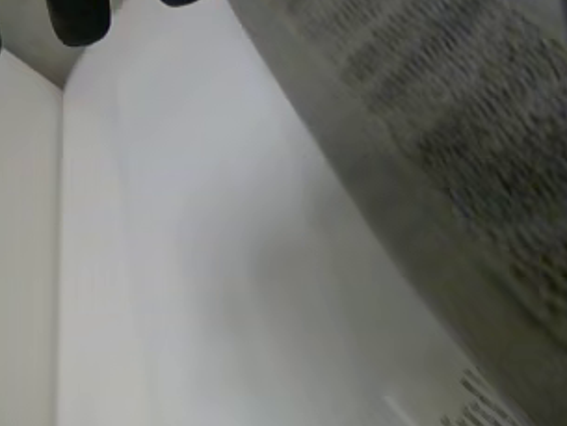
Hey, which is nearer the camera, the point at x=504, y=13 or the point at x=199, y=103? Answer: point at x=504, y=13
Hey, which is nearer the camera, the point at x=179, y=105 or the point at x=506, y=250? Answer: point at x=506, y=250
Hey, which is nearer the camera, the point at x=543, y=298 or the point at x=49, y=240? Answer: point at x=543, y=298
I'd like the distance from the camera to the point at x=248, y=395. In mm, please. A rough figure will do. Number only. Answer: 226
